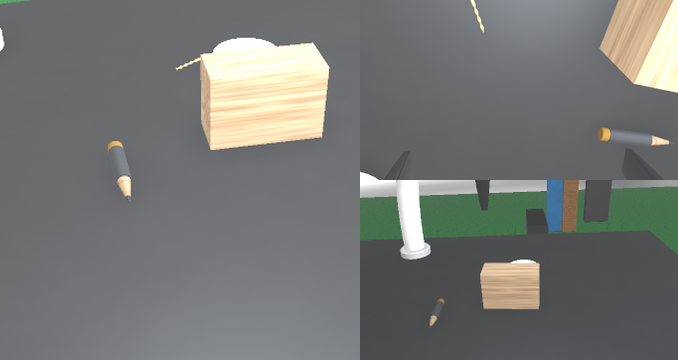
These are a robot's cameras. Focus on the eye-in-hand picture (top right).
In this image, the depth of the spot at (515, 26) is roughly 31.0 cm.
Along the camera's viewing axis, the spot at (653, 131) is 38.9 cm out.
The camera is separated from the marker at (630, 137) by 37.2 cm.
Seen from the camera, the spot at (535, 102) lies at a depth of 35.4 cm.
Comparing the spot at (631, 50) and the spot at (548, 171), the more distant object is the spot at (548, 171).
The distance from the camera to the spot at (430, 150) comes out to 37.2 cm.
The spot at (535, 102) lies at a distance from the marker at (630, 137) of about 12.2 cm.
The camera depth at the spot at (525, 142) is 37.9 cm.
